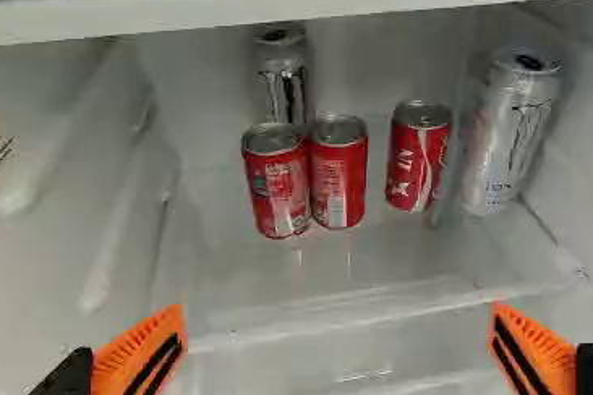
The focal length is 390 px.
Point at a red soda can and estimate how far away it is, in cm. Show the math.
Position in the image: (415, 159)
Endpoints: (413, 211), (423, 102)
Apparent size = sqrt((423 - 413)^2 + (211 - 102)^2) = 109 px
Actual size ≈ 11.1 cm
Distance from the camera = focal length * actual size / apparent size = 390 * 11.1 / 109 = 39.7 cm
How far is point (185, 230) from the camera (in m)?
0.48
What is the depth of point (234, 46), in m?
0.41
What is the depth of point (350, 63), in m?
0.45
